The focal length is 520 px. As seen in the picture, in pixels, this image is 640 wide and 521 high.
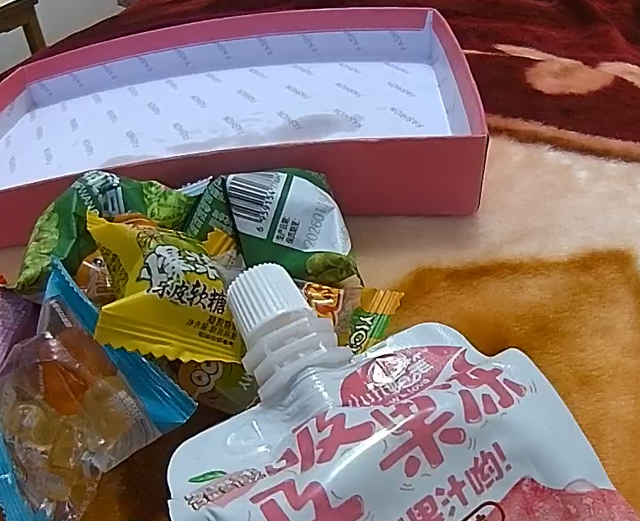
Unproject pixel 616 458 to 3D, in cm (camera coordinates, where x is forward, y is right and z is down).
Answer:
(10.5, 7.2, 4.6)

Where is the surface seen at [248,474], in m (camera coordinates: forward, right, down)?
(0.082, -0.013, 0.035)

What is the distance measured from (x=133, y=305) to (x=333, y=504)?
5.7 centimetres

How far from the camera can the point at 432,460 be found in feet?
0.240

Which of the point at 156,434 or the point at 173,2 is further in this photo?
the point at 173,2

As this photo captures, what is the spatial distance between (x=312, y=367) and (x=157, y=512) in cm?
5.4

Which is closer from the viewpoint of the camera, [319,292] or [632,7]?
[319,292]

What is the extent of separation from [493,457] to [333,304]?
5.4 cm

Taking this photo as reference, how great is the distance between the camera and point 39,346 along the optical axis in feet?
0.350

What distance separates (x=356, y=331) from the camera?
121mm

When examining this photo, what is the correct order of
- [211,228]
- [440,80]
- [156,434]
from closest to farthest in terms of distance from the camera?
[156,434], [211,228], [440,80]

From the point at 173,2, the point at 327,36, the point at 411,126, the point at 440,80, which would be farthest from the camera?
the point at 173,2

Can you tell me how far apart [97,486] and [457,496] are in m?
0.083

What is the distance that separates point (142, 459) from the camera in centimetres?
11.8

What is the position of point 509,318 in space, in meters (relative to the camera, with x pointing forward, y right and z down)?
(0.142, 0.054, 0.016)

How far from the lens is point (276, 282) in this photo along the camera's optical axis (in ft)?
0.352

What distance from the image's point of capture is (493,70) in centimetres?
29.1

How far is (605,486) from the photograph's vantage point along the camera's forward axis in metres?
0.072

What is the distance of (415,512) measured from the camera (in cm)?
6.9

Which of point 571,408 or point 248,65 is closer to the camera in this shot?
point 571,408

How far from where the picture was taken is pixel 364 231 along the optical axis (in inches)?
6.94

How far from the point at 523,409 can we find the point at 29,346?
0.107 meters

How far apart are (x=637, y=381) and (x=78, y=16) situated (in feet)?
8.029
